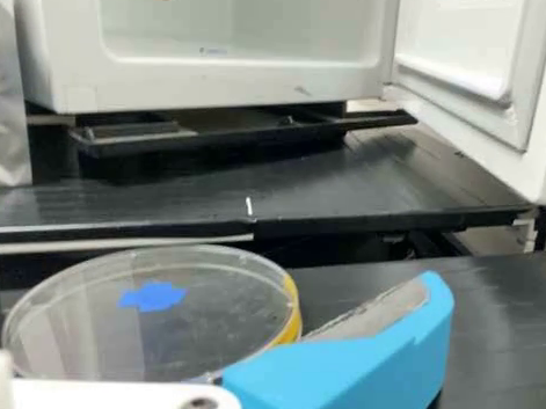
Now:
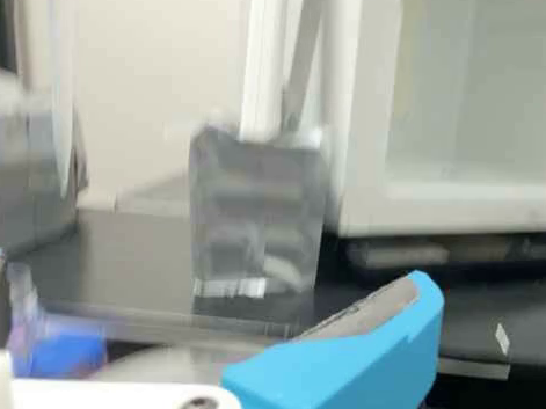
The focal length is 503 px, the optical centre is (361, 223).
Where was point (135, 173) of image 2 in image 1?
out of view
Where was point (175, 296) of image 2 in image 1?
out of view
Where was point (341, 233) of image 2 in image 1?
[58, 113]
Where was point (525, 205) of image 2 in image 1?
[289, 77]
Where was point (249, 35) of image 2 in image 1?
out of view
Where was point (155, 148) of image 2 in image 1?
out of view
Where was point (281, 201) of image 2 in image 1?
out of view
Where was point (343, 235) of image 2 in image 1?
[63, 117]
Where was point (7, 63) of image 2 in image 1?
out of view
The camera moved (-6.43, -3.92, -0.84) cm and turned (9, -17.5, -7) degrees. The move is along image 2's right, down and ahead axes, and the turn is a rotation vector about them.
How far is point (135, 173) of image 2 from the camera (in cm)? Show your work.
Same point in image 1: out of view, so can't triangulate
Depth by eye ≈ 117.4 cm
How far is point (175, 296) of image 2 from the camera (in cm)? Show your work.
Same point in image 1: out of view, so can't triangulate
Depth by eye ≈ 36.0 cm
